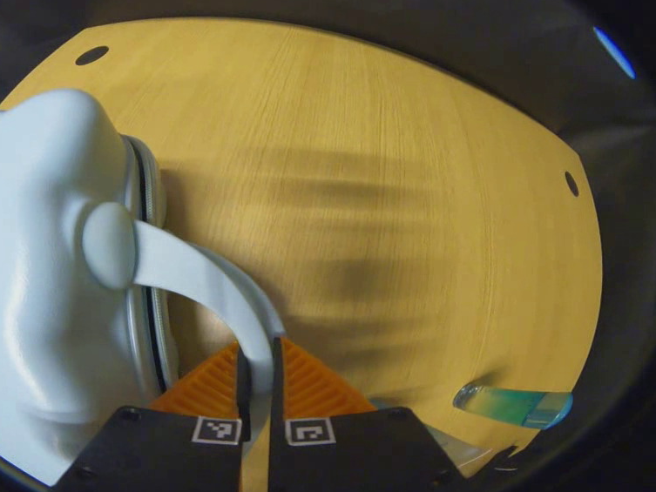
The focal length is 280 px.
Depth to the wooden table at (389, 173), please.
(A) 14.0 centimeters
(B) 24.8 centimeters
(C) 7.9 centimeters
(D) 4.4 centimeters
B
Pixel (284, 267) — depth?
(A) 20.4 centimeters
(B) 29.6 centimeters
A
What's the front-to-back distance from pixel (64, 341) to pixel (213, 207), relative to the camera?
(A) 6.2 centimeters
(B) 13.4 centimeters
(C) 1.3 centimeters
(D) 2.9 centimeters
B
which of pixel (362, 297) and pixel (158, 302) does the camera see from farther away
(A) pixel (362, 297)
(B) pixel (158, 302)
A
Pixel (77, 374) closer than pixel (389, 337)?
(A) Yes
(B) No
A
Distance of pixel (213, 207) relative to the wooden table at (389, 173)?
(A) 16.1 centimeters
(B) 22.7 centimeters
A
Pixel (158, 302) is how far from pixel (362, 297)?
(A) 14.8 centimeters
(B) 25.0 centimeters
A
